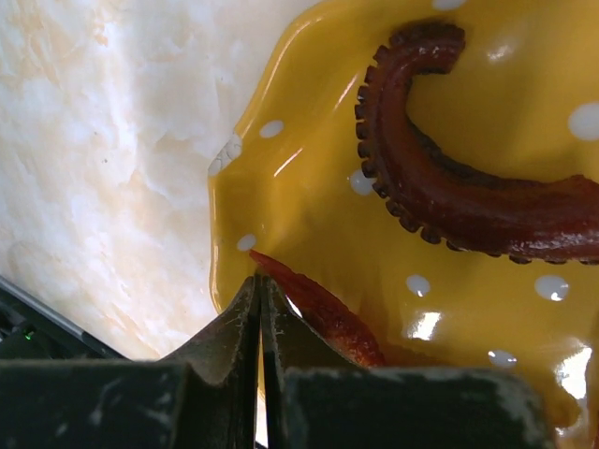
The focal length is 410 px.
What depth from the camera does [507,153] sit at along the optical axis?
9.1cm

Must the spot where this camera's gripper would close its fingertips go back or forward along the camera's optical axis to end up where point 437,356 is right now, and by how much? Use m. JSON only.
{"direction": "back", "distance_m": 0.024}

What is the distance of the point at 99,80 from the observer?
16.0 centimetres

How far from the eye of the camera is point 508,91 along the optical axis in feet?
0.286

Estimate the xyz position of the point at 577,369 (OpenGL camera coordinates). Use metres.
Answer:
(0.070, -0.037, -0.105)

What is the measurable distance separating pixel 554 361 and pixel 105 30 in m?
0.179

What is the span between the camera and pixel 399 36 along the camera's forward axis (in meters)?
0.085

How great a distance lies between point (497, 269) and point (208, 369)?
77 mm

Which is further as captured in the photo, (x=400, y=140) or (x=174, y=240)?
(x=174, y=240)

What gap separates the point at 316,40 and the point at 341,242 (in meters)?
0.061

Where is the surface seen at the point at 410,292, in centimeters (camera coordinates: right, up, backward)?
(3.2, -2.0, -12.2)

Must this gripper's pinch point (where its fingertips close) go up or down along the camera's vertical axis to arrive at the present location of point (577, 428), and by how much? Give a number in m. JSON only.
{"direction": "down", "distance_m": 0.032}

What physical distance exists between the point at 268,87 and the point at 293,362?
6.2 cm

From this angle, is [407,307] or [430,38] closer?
[430,38]

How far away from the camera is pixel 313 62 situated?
95mm

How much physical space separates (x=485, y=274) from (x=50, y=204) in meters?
0.234

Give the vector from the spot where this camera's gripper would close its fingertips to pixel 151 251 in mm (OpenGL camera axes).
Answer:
(-61, 8, -51)

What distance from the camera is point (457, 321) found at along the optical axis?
11.7 centimetres

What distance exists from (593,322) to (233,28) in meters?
0.123

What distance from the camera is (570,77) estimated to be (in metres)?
0.081

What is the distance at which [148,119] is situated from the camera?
156 millimetres

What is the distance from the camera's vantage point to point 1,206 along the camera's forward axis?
272 millimetres

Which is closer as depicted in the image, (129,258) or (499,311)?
(499,311)

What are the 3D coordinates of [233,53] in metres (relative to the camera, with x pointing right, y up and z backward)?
(-0.021, 0.053, -0.124)

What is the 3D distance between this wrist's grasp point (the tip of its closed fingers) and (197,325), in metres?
0.081

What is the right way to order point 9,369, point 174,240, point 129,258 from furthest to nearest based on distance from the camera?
point 129,258 → point 174,240 → point 9,369

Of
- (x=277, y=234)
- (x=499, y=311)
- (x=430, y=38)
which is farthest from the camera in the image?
(x=277, y=234)
